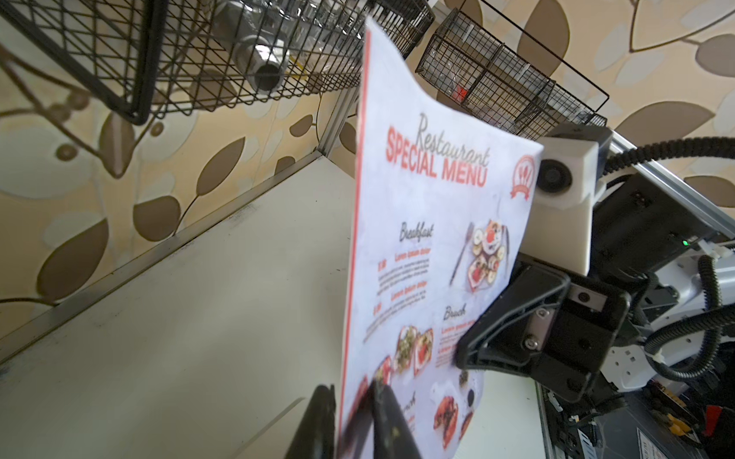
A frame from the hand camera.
Q1. How far does pixel <522, 82> lie from the point of view of this shot? A rough figure will do.
A1. 642 mm.

Q2. How much more distant than pixel <250, 59> is pixel <204, 139>? A rough figure will do.
A2. 243 mm.

Q3. How much distance separates the camera from pixel <144, 345>? A rough figure will do.
A3. 327 mm.

Q4. Pixel <187, 244> vs pixel <85, 382>, which is nearer the lens?
A4. Pixel <85, 382>.

Q5. How far is pixel <564, 246> from me, looking through this camera? A rough figure will do.
A5. 195 mm.

Q6. how far is it pixel <187, 244> to pixel <564, 246>
A rough figure will do.
A6. 478 mm.

